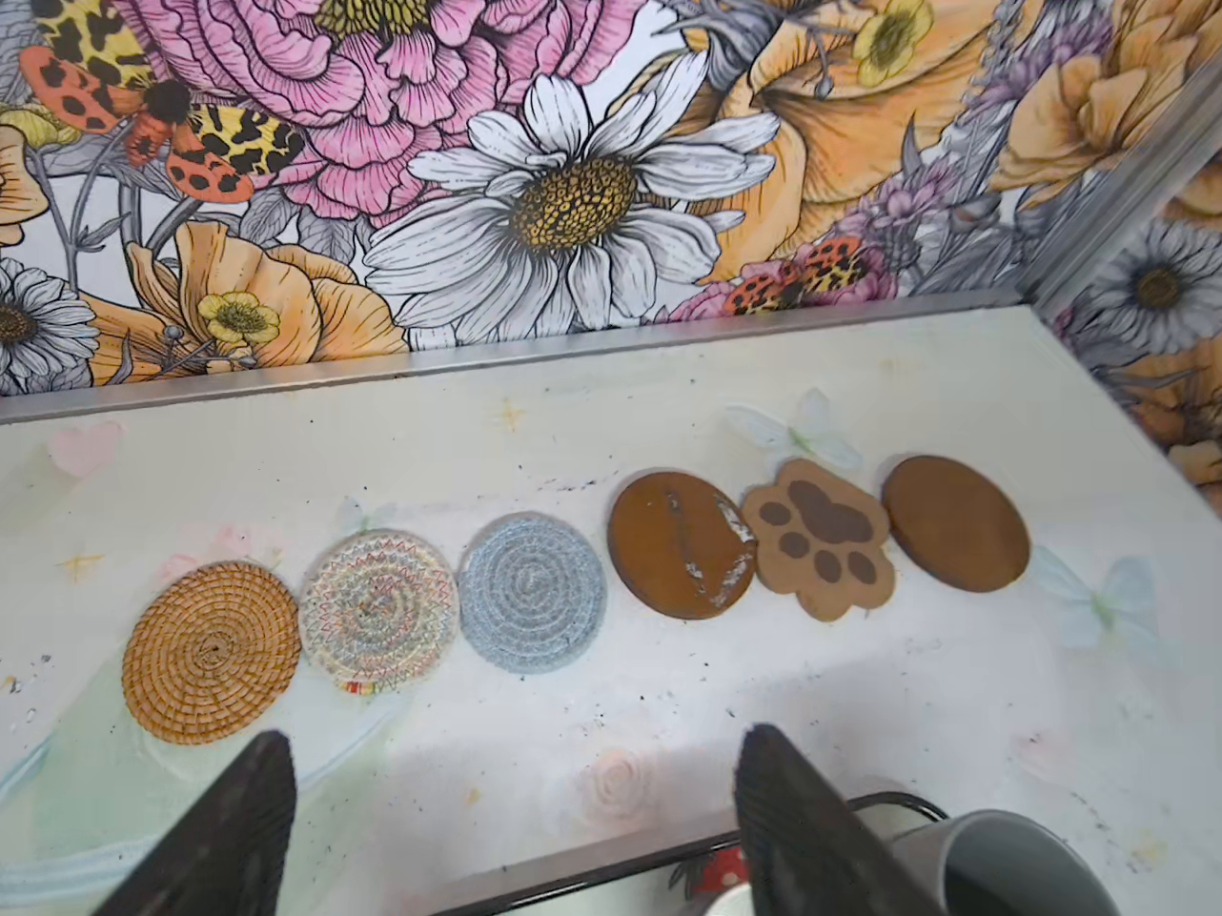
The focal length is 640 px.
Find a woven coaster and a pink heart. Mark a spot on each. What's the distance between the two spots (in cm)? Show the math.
Woven coaster: at (214, 643), depth ~ 41.9 cm
Pink heart: at (81, 449), depth ~ 50.0 cm
Gap across the image ~ 18.1 cm
Depth gap = 50.0 - 41.9 = 8.1 cm
Distance = sqrt(gap across the image**2 + depth gap**2) = sqrt(18.1**2 + 8.1**2) = 19.8 cm
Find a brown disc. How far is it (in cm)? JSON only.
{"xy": [958, 528], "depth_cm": 50.7}
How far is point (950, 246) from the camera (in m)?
0.668
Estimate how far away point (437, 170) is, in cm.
47.4
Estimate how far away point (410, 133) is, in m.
0.450
